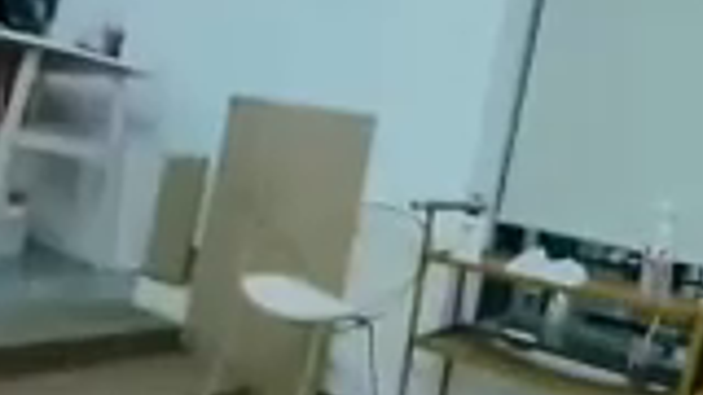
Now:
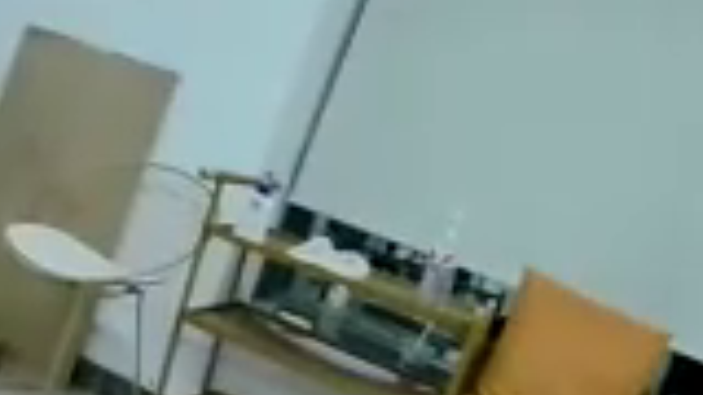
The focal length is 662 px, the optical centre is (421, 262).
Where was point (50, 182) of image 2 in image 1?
[274, 234]
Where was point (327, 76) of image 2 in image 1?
[516, 94]
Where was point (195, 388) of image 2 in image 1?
out of view
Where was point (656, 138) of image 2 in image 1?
out of view
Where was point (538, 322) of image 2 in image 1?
out of view
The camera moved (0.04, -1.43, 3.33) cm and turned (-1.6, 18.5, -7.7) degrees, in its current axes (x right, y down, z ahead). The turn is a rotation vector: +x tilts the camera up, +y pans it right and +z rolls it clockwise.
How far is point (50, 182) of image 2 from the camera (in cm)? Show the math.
Same point in image 1: (274, 234)
Lens distortion: too large to triangulate
Estimated depth ~ 183.2 cm
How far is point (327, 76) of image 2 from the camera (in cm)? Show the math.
Same point in image 1: (516, 94)
Lens distortion: small
Corrected for the turn = (516, 94) rotated by (1.6, -18.5, 7.7) degrees = (324, 74)
Shift in x = 324 - 327 = -3 px, too small to triangulate
Estimated depth ~ 192.9 cm
